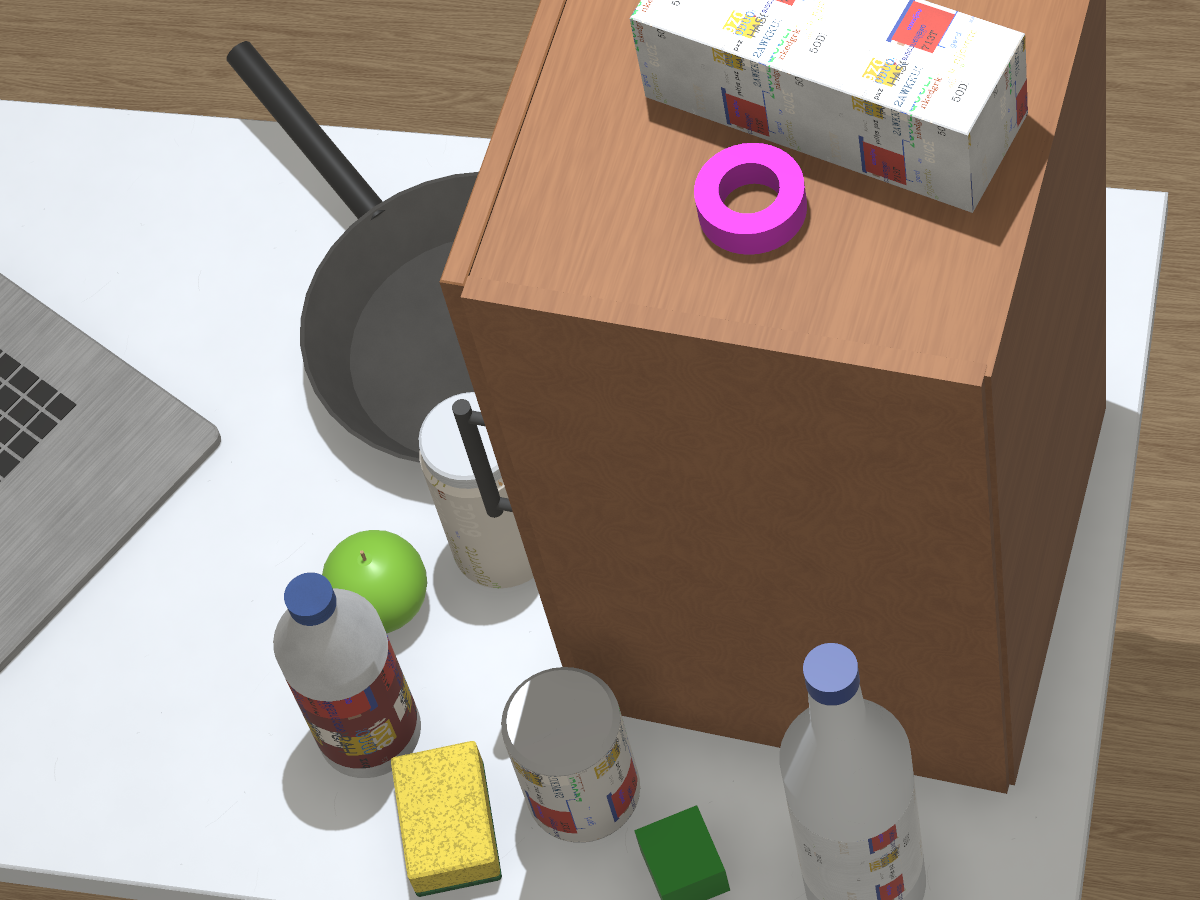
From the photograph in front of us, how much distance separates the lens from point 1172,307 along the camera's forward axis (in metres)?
3.11

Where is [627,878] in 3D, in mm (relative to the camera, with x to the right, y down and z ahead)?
(17, 271, 2068)

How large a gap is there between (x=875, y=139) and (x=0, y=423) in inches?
33.17

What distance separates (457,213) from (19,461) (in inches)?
13.90

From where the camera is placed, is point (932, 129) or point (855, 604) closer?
point (932, 129)

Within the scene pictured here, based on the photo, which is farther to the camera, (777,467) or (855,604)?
(855,604)

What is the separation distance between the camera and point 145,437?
2.27 m

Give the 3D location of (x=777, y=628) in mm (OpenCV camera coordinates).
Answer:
(106, 106, 1948)

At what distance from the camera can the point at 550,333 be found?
5.628ft

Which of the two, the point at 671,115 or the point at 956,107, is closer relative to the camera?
the point at 956,107

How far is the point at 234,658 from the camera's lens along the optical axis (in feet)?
7.17

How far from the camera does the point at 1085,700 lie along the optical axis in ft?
6.85

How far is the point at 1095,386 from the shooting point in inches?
83.05

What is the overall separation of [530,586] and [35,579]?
13.39 inches

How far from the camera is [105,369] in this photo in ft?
7.56

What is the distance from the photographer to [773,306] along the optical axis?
5.514 feet

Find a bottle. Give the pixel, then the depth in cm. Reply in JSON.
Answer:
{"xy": [345, 677], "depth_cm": 201.2}

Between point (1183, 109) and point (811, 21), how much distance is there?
1.61 meters
